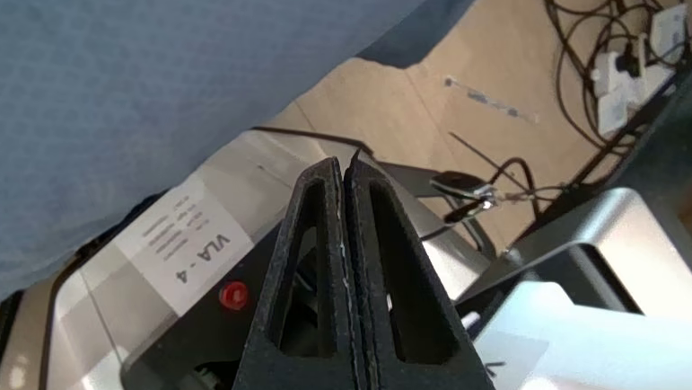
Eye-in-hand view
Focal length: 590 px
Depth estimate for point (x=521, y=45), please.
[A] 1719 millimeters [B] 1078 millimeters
[B]
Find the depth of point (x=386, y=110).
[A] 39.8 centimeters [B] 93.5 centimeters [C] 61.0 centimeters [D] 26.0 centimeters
[B]
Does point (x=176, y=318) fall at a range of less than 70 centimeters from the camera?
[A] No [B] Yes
[B]
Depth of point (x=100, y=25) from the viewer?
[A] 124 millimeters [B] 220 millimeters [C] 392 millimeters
[B]
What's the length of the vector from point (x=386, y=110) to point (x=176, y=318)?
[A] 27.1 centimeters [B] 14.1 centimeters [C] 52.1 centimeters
[C]
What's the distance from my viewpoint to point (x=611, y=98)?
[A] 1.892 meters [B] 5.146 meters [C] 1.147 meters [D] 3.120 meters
[C]
